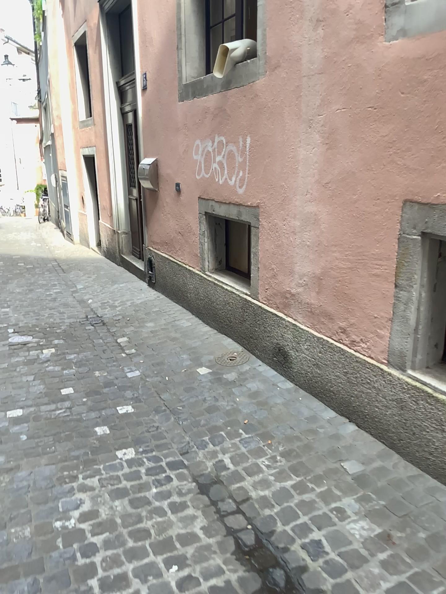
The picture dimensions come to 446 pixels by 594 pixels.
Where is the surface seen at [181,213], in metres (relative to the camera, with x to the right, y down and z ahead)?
(-0.38, -0.72, 4.60)

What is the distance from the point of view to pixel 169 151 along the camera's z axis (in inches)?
187

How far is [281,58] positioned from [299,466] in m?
2.26

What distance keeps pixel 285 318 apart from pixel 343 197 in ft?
3.14

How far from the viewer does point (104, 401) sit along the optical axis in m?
3.08

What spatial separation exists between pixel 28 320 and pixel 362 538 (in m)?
3.79

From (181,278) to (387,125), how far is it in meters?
2.89

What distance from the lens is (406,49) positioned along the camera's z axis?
6.72 ft

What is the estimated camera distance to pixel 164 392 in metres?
3.19

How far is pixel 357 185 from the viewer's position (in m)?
2.42

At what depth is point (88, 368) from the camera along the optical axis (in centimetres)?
358

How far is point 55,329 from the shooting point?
449cm

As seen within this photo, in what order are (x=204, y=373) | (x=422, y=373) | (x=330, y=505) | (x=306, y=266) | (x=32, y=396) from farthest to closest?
(x=204, y=373), (x=32, y=396), (x=306, y=266), (x=422, y=373), (x=330, y=505)

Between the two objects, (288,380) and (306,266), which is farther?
(288,380)

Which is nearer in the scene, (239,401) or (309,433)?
(309,433)

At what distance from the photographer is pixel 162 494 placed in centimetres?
220

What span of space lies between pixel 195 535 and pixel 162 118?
3.92 meters

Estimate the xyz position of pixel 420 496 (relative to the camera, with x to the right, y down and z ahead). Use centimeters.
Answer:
(83, 86, 207)

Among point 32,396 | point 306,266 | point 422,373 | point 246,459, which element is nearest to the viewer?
point 422,373

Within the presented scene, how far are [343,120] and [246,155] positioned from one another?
41.9 inches

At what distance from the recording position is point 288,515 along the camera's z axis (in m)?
2.05

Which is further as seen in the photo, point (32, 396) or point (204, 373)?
point (204, 373)

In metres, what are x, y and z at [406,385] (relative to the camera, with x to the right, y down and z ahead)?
(0.85, 0.44, 2.28)
